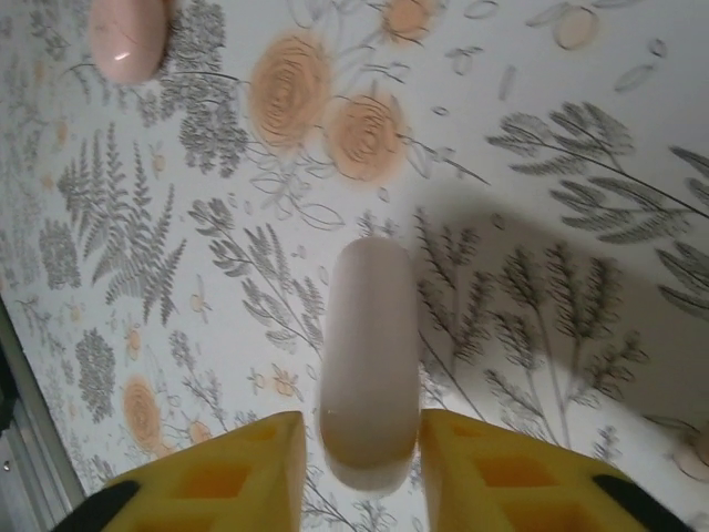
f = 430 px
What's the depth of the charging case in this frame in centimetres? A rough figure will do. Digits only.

9

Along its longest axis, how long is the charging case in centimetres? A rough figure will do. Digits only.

6

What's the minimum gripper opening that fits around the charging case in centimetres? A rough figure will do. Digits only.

2

